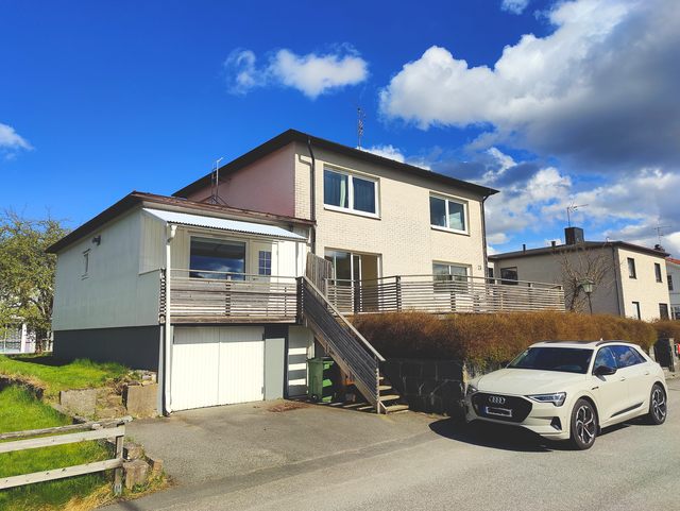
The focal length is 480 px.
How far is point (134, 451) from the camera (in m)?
5.996
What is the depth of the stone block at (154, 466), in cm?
598.8
